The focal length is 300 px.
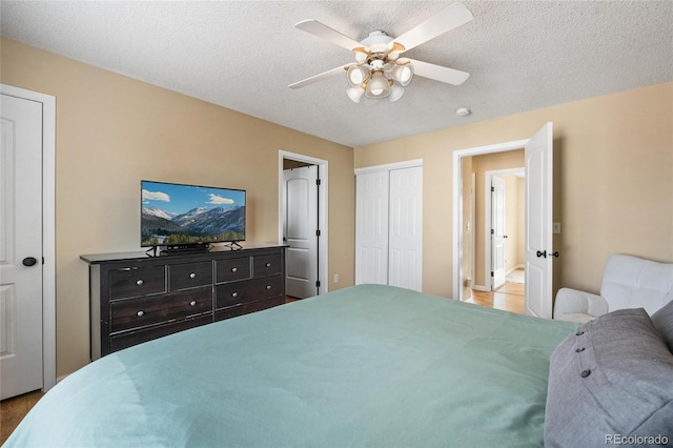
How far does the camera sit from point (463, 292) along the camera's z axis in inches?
167

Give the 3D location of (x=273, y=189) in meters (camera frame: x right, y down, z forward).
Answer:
(-0.76, -0.42, 3.69)

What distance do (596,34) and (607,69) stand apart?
66cm

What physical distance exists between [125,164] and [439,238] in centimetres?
354

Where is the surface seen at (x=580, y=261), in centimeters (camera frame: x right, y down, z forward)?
(242, 37, 299)

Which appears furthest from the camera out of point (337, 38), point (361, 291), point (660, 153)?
point (660, 153)

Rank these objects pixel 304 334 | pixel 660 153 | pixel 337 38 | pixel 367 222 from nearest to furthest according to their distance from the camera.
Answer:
pixel 304 334
pixel 337 38
pixel 660 153
pixel 367 222

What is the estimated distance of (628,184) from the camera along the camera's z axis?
274 cm

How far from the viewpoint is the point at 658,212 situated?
103 inches

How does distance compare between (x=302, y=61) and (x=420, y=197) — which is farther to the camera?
(x=420, y=197)

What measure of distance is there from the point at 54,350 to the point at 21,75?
194cm

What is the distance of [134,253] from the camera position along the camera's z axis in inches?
95.3

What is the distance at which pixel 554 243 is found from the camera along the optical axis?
315 cm

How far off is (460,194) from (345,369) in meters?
3.35

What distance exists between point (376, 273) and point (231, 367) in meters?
3.85

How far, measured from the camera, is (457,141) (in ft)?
12.6

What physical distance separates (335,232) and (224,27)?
3.15 m

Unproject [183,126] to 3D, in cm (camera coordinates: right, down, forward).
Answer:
(-146, -93, 289)

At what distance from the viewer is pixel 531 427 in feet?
2.47

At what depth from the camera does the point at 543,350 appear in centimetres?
118

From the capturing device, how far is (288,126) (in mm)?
3830

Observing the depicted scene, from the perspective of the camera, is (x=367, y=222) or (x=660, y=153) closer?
(x=660, y=153)

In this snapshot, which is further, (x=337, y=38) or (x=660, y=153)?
(x=660, y=153)
